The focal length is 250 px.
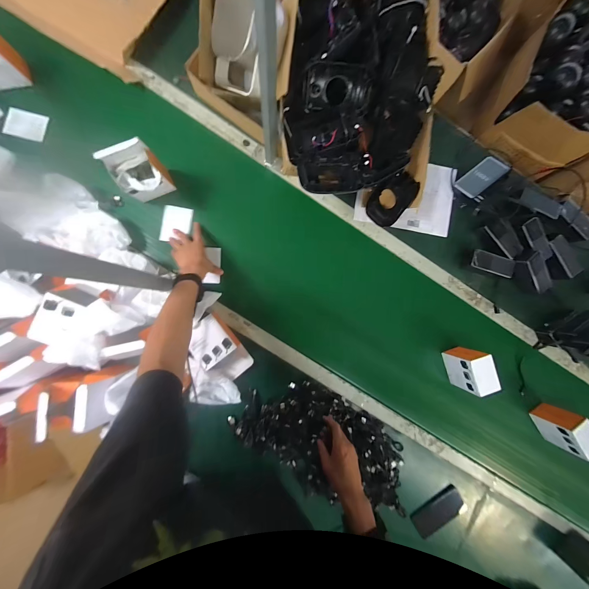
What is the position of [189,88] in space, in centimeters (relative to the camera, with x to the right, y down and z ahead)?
(-29.0, -57.0, 68.6)

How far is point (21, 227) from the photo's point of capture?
1.737 feet

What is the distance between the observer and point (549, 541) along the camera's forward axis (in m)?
0.742

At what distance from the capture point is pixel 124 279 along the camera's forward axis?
1.797 ft

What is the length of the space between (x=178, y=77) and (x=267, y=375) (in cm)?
85.8

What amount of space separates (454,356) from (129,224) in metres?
0.961

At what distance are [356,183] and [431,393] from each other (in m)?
0.646

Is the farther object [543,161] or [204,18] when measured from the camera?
[543,161]

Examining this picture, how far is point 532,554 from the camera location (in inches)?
29.29

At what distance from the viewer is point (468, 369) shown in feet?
2.166

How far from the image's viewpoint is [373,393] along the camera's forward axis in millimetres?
729

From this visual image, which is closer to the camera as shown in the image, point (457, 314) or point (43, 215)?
point (43, 215)

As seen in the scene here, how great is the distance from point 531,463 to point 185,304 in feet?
3.701

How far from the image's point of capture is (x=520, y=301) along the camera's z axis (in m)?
0.755

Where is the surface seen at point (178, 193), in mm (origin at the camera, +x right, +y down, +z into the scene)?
(-336, -292, 720)

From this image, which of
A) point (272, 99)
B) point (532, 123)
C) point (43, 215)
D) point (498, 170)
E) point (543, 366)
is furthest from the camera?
point (532, 123)

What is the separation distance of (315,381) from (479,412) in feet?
1.694

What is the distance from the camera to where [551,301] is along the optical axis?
2.479 feet

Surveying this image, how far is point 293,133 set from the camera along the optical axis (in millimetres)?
596

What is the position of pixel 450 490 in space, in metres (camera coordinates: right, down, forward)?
(0.461, 0.580, 0.734)

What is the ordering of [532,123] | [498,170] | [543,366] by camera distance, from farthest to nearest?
[532,123] → [543,366] → [498,170]

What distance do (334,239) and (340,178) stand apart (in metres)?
0.214

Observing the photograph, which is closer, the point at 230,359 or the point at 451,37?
the point at 230,359
